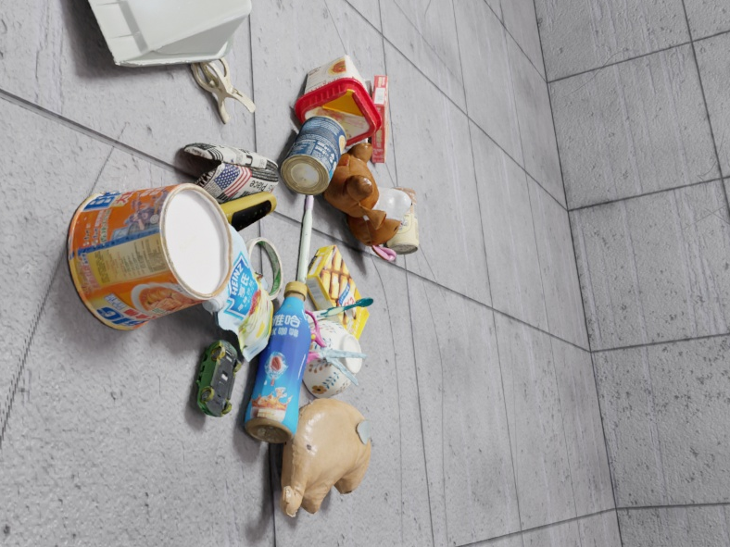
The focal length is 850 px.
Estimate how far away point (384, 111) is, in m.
1.508
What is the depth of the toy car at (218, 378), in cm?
98.5
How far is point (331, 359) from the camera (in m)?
1.190
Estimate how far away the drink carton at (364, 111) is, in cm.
148.6
